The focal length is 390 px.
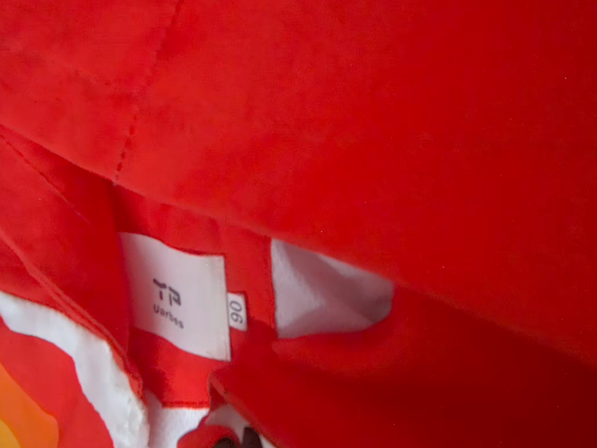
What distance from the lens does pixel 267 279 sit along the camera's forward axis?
0.329ft

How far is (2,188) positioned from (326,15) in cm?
9.6

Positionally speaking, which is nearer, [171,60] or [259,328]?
[171,60]

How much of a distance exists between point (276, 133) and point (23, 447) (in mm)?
180

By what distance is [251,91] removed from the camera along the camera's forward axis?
0.073m

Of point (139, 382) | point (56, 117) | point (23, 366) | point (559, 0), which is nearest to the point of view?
point (559, 0)

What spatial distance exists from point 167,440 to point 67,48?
11.2 centimetres

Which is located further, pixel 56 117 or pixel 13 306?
pixel 13 306

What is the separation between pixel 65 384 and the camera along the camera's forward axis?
0.133 m

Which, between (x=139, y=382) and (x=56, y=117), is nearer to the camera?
(x=56, y=117)

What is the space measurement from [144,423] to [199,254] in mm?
59

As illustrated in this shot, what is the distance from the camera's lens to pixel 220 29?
73 mm

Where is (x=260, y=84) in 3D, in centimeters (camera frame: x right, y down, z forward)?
(-0.8, -2.4, 7.2)

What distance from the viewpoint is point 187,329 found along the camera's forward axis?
11.4 cm

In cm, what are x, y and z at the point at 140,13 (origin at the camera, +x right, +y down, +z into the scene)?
(-3.2, -4.0, 7.6)

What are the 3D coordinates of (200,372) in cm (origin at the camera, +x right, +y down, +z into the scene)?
(-3.1, 4.2, 11.5)

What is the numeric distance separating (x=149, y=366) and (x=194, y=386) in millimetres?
18

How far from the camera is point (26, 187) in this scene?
99 mm

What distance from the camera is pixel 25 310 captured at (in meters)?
0.129

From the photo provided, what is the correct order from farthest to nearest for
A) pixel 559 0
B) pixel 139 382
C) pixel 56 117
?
pixel 139 382
pixel 56 117
pixel 559 0

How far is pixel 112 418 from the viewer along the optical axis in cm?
12.4

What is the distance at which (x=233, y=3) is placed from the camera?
0.072 metres

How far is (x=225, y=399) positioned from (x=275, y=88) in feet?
0.245
